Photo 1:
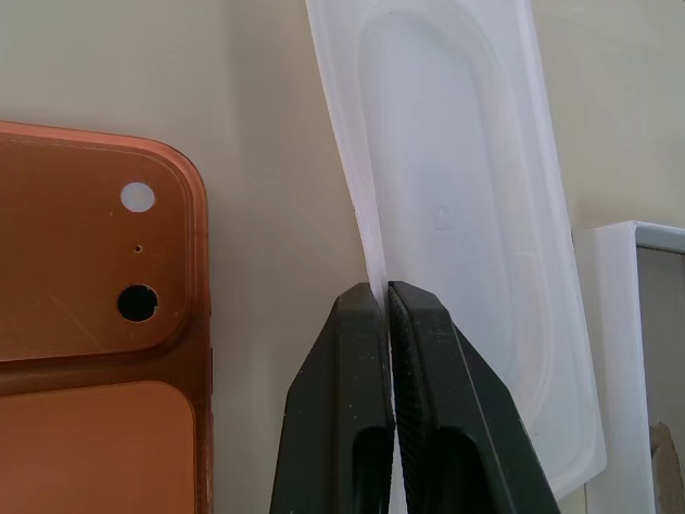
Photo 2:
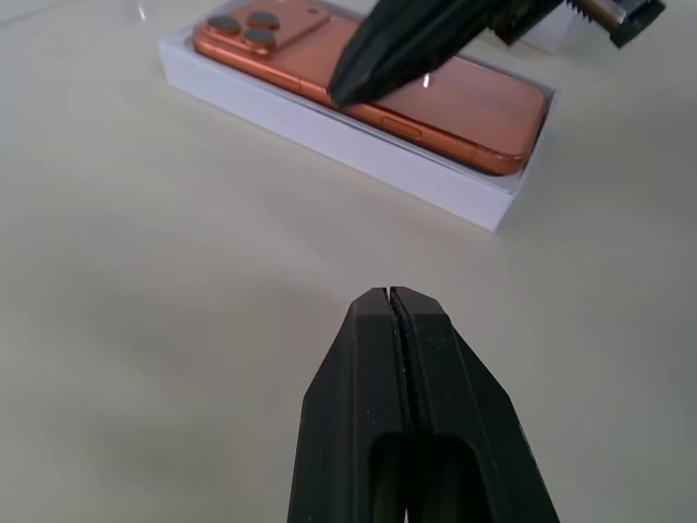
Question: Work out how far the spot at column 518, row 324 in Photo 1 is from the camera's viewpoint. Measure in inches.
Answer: 5 inches.

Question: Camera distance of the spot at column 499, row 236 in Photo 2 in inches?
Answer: 7 inches.

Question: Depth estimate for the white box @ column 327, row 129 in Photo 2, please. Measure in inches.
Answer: 7 inches.

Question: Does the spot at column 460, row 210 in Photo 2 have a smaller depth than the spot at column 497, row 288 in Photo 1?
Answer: No.

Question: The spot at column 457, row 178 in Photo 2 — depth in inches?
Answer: 7 inches.

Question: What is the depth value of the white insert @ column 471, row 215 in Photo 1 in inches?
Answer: 5 inches.

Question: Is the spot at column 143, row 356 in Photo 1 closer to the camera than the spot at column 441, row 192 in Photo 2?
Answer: Yes.

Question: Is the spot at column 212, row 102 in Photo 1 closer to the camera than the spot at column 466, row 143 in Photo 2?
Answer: Yes.

